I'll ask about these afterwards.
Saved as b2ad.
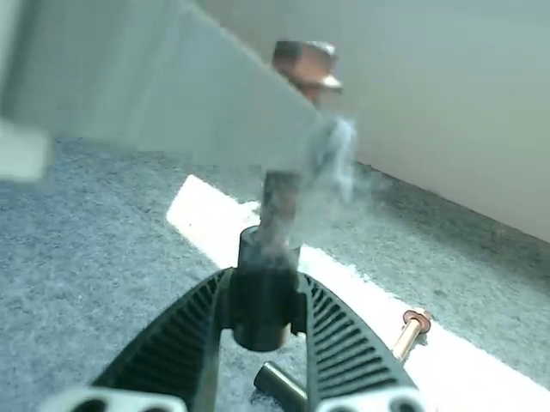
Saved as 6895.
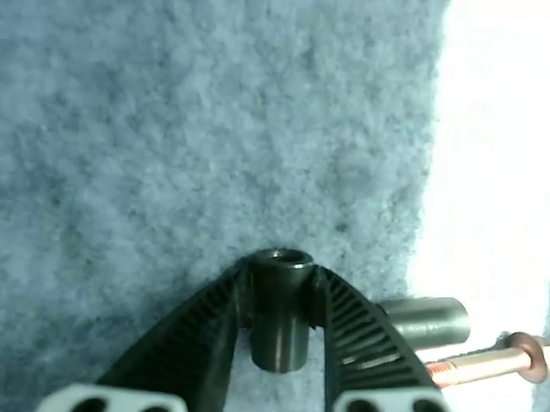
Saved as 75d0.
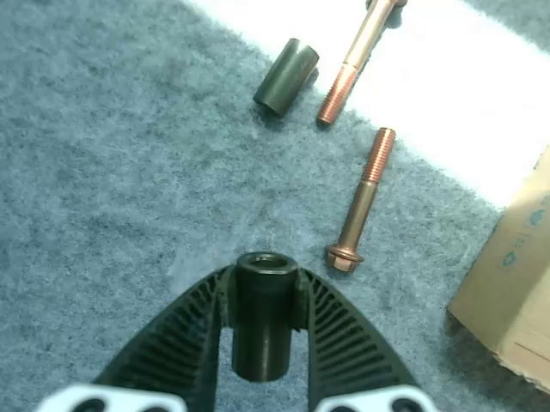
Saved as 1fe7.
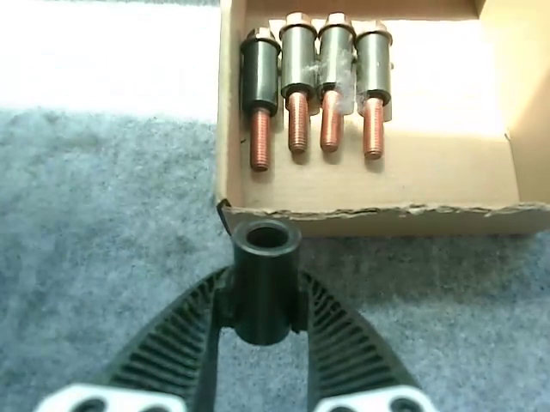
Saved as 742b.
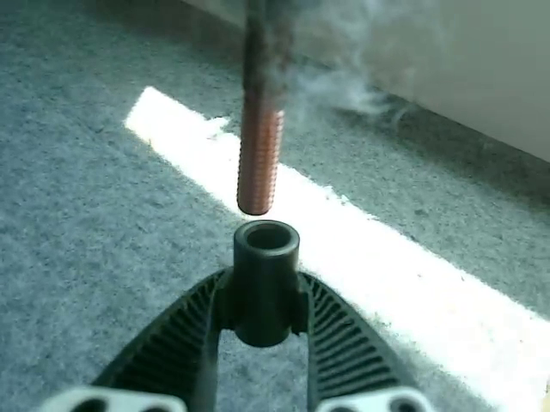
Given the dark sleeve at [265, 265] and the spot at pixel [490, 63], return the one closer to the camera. the dark sleeve at [265, 265]
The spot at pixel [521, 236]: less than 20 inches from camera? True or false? true
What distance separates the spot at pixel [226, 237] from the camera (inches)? 10.3 inches
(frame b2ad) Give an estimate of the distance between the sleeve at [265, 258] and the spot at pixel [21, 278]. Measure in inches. 10.1 inches
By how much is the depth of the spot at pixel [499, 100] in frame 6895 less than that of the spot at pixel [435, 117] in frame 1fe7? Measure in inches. 2.6 inches
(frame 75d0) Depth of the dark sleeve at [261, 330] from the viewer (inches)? 4.6 inches
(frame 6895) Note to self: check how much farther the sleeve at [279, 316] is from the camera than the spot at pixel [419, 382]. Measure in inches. 1.2 inches
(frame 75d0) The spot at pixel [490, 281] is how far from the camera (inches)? 7.2 inches
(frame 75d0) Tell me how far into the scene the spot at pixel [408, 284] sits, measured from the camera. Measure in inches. 8.1 inches
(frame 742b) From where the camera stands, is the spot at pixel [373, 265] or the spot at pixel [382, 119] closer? the spot at pixel [373, 265]
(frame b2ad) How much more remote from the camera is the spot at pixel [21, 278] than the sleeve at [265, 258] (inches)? 6.8 inches
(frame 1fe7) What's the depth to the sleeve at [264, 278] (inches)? 4.2 inches
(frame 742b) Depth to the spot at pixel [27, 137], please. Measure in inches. 12.2 inches
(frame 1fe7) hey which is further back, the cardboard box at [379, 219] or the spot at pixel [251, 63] the spot at pixel [251, 63]
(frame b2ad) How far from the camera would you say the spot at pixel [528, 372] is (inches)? 10.4 inches
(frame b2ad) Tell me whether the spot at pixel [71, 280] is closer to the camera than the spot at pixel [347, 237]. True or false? true
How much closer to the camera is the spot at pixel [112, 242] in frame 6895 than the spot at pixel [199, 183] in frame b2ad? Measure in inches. 12.7 inches
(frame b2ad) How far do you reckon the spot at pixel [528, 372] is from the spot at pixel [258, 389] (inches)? 7.3 inches
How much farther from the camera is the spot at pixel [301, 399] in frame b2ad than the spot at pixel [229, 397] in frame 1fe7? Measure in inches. 2.2 inches
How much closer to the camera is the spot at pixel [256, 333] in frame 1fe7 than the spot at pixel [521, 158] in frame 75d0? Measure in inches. 3.2 inches
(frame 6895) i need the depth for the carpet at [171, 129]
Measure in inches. 4.1 inches
